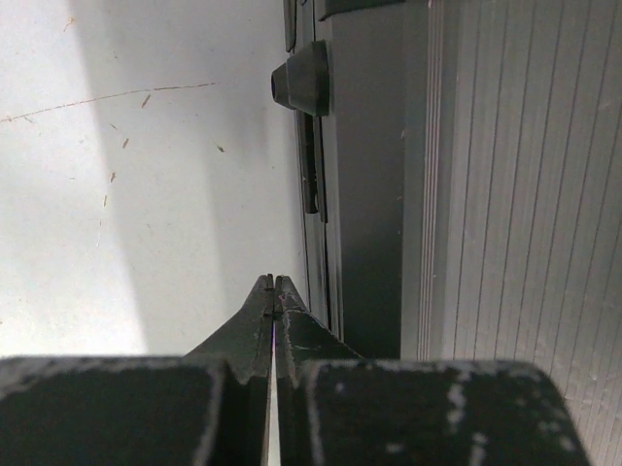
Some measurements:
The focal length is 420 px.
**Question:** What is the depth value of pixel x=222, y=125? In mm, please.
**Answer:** about 168 mm

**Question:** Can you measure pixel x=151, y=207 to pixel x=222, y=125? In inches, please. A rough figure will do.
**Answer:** about 2 in

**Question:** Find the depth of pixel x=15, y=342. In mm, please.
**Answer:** about 187 mm

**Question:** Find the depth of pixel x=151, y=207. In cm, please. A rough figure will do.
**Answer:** about 17 cm

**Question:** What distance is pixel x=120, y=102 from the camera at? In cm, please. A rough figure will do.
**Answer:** about 16 cm

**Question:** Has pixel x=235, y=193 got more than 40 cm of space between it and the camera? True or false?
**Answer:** false

